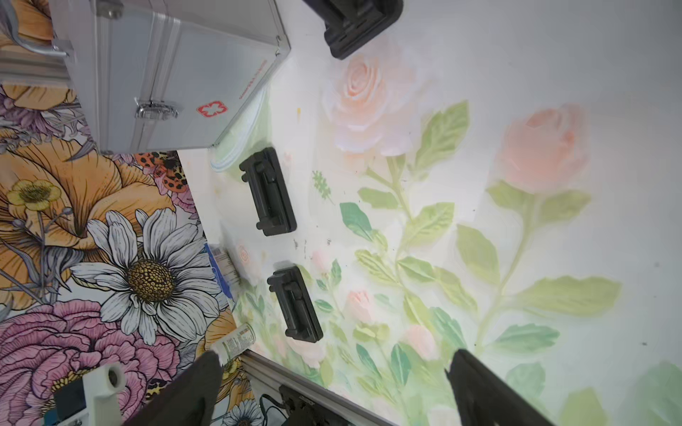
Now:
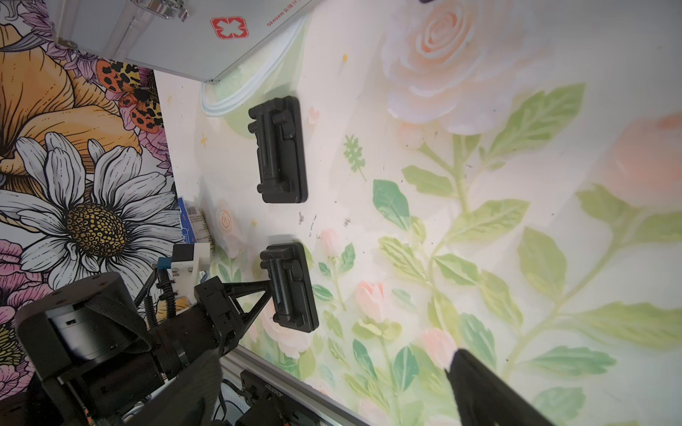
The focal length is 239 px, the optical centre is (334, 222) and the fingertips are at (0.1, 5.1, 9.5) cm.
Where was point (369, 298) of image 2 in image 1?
[359, 305]
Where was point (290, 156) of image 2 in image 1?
[275, 196]
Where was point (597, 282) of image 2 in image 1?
[523, 262]
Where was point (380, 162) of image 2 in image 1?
[341, 188]
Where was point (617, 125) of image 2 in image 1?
[499, 129]
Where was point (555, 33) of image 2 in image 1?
[436, 66]
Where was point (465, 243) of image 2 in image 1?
[417, 245]
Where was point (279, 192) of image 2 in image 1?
[272, 226]
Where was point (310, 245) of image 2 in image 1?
[307, 266]
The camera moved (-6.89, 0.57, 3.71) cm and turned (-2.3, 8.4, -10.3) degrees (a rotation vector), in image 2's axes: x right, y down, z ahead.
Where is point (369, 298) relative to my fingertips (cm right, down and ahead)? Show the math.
In image 1: (359, 305)
Lens distortion: small
Without the rotation = (359, 305) rotated by (2.3, -8.4, 10.3) degrees = (310, 294)
Disparity in x = 310 − 369 = -59 px
Pixels from centre = 310 − 334 = -24 px
Depth = (focal length × move right − pixels from centre × move ahead) / disparity = (239 × (-6.89) − (-24) × 3.71) / (-59) = (-1646.71 − (-89.04)) / (-59) = -1557.67 / (-59) = 26.4 cm
Right of the camera ≈ 3.8 cm
Down from the camera ≈ 7.8 cm
From the fingertips = (right, down, depth) − fingertips = (3.8, 7.8, 26.4) − (0.1, 5.1, 9.5) = (3.7, 2.7, 16.9) cm
Between the fingers? no
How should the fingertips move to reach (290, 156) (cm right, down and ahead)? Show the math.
In image 1: (275, 196)
Lens distortion: small
Without the rotation = (275, 196) rotated by (2.3, -8.4, 10.3) degrees = (243, 171)
Disparity in x = 243 − 290 = -47 px
Pixels from centre = 243 − 334 = -91 px
Depth = (focal length × move right − pixels from centre × move ahead) / disparity = (239 × (-6.89) − (-91) × 3.71) / (-47) = (-1646.71 − (-337.61)) / (-47) = -1309.1 / (-47) = 27.9 cm
Right of the camera ≈ -5.3 cm
Down from the camera ≈ -7.2 cm
From the fingertips = (right, down, depth) − fingertips = (-5.3, -7.2, 27.9) − (0.1, 5.1, 9.5) = (-5.4, -12.3, 18.4) cm
Between the fingers? no
